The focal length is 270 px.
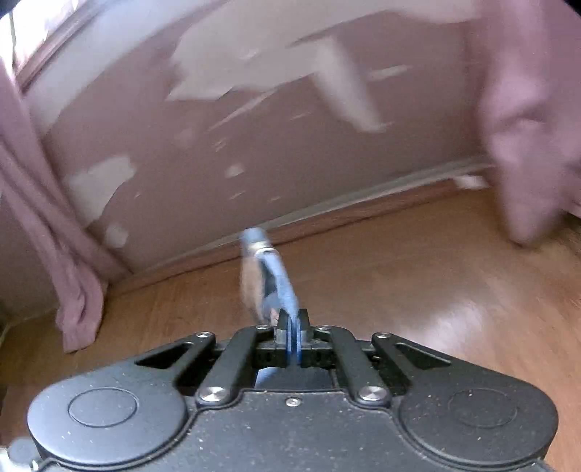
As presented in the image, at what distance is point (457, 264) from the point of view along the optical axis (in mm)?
344

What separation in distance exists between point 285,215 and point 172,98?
338mm

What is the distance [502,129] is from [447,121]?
196mm

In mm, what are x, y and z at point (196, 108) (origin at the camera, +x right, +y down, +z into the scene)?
(-190, -268, 439)

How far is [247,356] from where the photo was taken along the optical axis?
0.251 ft

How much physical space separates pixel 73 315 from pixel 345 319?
0.606 meters

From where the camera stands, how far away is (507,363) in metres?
0.219

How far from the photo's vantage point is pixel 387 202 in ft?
1.619

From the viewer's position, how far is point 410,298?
334mm

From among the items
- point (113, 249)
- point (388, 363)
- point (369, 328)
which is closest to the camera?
point (388, 363)

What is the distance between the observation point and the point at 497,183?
32.9 centimetres

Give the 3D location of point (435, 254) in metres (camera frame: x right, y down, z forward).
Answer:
(0.206, 0.005, 0.372)

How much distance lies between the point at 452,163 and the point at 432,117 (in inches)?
4.74

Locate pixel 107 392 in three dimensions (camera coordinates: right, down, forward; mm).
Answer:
(-46, 35, 48)

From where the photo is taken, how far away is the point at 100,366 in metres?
0.395

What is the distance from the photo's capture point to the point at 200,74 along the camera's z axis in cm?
40.0

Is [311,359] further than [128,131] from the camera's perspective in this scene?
No

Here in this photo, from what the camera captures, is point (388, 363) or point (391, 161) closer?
point (388, 363)

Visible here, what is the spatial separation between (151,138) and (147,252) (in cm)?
29.0

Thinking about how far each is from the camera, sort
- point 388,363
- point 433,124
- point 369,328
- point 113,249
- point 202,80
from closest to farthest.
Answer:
point 388,363
point 369,328
point 202,80
point 433,124
point 113,249

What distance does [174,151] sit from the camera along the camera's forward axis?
0.483 metres

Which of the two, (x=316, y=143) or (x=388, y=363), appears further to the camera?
(x=316, y=143)

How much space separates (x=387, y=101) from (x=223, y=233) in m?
0.451
